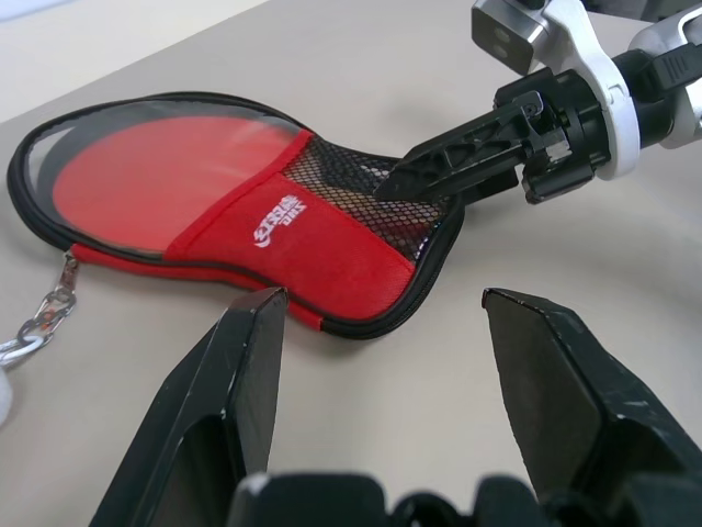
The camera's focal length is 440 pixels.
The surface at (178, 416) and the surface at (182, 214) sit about 19.9 centimeters from each other.
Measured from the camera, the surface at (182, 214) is 24.1 centimeters away.
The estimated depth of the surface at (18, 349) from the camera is 20.3 centimeters.
